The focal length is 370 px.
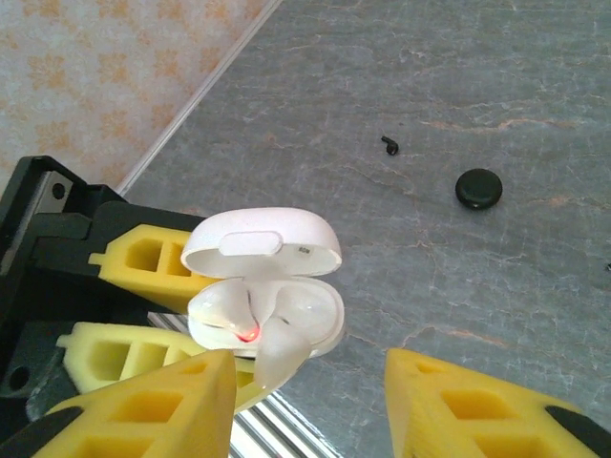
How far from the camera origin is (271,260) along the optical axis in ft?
0.337

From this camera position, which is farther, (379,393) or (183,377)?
(379,393)

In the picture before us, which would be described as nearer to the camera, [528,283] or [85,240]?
[85,240]

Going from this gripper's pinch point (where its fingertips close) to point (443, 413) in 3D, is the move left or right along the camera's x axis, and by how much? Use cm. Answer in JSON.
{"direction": "right", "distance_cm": 2.2}

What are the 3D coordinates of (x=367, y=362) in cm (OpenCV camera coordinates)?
(6.3, 14.8, 40.4)

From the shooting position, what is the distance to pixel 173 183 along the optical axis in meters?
0.589

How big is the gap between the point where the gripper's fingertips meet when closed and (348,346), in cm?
34.1

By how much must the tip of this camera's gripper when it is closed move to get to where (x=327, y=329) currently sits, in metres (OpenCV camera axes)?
(0.005, -0.006, 0.011)

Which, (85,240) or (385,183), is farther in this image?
(385,183)

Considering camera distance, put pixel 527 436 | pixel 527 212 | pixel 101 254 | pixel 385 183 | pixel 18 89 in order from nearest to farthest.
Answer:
pixel 527 436, pixel 101 254, pixel 527 212, pixel 385 183, pixel 18 89

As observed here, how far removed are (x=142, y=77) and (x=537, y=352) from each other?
0.690 m

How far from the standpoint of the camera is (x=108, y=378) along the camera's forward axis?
104 millimetres

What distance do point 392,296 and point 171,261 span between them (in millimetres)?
339

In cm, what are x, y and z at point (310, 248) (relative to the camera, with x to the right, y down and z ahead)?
(0.0, 0.6, 9.9)

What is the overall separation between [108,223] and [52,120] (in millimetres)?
571

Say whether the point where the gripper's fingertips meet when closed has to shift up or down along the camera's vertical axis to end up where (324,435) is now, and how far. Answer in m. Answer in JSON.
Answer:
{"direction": "down", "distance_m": 0.186}

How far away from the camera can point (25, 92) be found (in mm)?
518

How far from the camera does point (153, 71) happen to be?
0.643 meters

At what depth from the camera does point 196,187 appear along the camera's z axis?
1.873 feet

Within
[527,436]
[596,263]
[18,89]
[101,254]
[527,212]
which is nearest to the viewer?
[527,436]

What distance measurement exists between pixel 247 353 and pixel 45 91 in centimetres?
61.0

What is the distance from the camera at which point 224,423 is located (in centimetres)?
8.2

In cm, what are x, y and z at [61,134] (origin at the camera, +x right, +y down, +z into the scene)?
(-38.8, -14.4, 57.9)

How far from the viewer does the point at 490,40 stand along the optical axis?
50.4 centimetres

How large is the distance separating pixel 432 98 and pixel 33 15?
1.767ft

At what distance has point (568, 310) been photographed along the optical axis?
1.193 ft

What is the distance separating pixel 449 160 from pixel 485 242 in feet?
0.369
